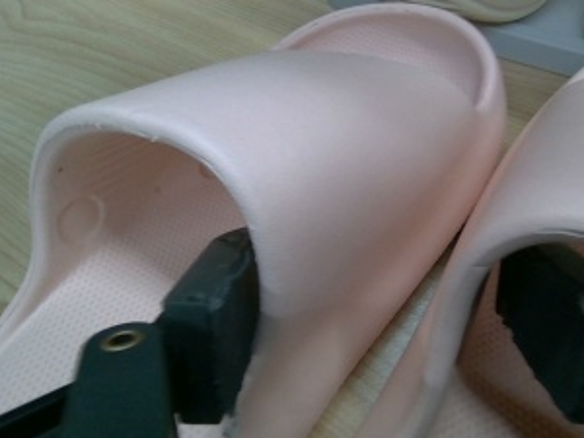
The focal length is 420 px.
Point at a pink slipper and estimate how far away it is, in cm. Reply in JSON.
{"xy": [322, 141], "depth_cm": 8.1}
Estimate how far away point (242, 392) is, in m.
0.08
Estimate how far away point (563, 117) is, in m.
0.10
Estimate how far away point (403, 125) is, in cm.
9.9
